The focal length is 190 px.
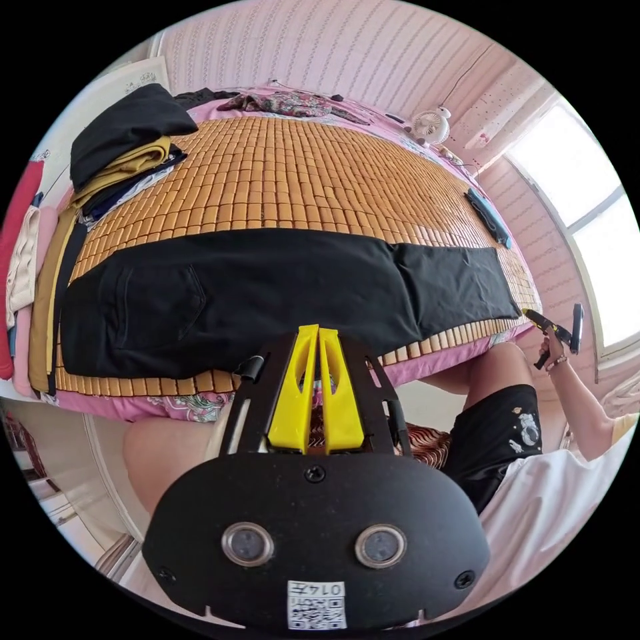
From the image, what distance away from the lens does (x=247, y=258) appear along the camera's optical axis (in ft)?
0.68

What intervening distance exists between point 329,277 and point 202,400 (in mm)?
212

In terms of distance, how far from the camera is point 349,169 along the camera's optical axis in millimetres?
342

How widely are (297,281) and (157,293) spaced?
0.559ft

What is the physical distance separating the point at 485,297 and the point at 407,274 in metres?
0.26

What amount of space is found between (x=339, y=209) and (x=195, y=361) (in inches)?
12.22

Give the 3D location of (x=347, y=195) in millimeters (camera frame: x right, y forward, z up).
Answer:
(47, 308, 252)

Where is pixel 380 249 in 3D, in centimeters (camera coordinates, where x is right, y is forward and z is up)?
(9.1, 27.3, 12.1)

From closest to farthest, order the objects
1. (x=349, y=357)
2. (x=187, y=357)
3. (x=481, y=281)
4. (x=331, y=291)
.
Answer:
(x=349, y=357)
(x=187, y=357)
(x=331, y=291)
(x=481, y=281)

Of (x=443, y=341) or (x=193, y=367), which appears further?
(x=443, y=341)

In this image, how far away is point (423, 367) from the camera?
0.878ft

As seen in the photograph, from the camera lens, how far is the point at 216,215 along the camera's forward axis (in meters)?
0.22

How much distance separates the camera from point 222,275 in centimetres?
19.3

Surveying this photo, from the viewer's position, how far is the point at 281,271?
0.709ft

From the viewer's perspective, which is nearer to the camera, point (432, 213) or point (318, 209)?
point (318, 209)

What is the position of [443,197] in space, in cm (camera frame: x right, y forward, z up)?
(38.6, 43.9, 41.0)

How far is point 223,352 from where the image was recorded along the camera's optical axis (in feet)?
0.58

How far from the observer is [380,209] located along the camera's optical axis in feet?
1.05

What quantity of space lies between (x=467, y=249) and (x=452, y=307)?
22.5cm

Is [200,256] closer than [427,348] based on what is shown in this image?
Yes

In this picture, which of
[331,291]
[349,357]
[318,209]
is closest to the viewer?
[349,357]

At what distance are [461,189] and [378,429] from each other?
0.97 m

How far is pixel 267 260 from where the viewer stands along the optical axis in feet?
0.70
